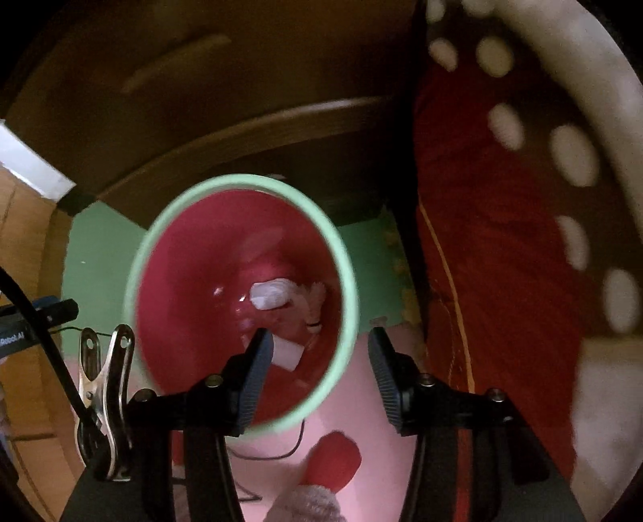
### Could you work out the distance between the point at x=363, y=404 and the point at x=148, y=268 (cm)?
40.4 cm

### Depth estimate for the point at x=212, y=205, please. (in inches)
Roughly 10.3 in from the viewpoint.

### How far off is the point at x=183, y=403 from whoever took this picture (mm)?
That's 65 mm.

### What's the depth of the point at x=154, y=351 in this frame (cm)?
Looks like 22.8 cm.

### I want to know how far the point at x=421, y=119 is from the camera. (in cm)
Estimated at 19.4 cm.

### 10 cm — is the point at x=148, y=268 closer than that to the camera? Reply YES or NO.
NO

